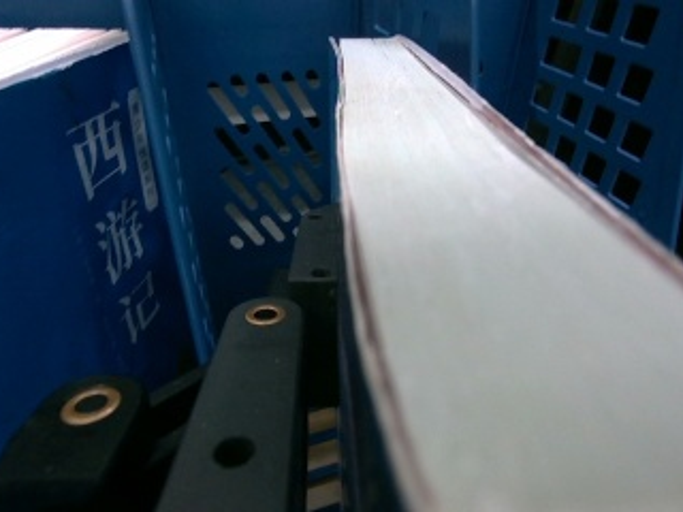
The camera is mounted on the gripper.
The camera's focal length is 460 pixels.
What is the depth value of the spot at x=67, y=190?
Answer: It's about 131 mm away.
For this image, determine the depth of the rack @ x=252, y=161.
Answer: Roughly 214 mm from the viewpoint.
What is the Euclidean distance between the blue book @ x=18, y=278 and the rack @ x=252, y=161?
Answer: Just about 116 mm.
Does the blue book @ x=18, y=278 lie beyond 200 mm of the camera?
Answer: no
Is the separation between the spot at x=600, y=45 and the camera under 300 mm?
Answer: yes
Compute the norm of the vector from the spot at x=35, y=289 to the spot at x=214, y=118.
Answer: 105 mm
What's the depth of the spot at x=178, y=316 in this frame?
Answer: Somewhere near 218 mm.
